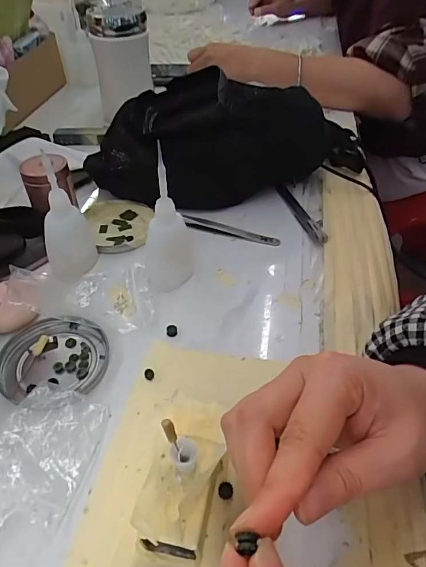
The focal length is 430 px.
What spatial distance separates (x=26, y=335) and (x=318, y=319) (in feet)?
0.77

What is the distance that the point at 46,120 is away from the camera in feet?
2.25

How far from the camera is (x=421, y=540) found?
23.7 cm

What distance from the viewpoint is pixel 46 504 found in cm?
24.7

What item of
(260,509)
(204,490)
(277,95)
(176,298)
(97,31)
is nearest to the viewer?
(260,509)

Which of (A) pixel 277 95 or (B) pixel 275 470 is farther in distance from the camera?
(A) pixel 277 95

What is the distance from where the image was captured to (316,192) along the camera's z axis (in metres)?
0.50

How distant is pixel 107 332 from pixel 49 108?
512 millimetres

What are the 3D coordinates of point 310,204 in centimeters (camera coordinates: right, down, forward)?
(10.8, -8.7, 47.8)

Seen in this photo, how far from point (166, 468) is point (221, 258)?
21.8cm

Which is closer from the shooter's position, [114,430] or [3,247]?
[114,430]

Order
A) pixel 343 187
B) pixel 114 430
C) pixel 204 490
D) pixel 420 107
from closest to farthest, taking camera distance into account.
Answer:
pixel 204 490
pixel 114 430
pixel 343 187
pixel 420 107

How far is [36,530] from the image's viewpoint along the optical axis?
0.782ft

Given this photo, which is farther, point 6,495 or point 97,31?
point 97,31

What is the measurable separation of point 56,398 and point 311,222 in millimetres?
285

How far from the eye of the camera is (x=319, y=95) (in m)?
0.66

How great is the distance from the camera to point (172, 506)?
219 millimetres

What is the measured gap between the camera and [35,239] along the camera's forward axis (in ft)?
1.39

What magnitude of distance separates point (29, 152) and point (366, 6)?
23.15 inches

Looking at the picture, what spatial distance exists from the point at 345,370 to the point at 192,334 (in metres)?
0.16

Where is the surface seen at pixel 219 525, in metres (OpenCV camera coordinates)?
(0.003, 0.137, 0.245)

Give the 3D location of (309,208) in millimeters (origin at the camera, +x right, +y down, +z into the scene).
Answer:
(105, -82, 471)

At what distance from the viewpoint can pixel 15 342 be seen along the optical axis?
33.4cm
